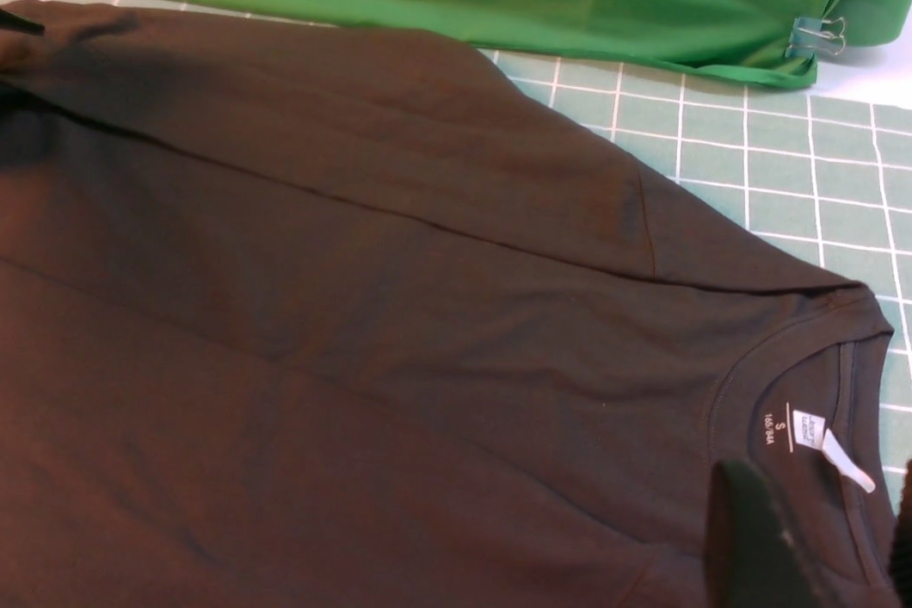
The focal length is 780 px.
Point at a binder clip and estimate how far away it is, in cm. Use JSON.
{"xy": [816, 36], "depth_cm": 58.6}
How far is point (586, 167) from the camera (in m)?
0.525
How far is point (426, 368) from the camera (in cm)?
44.2
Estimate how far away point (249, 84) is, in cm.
55.4
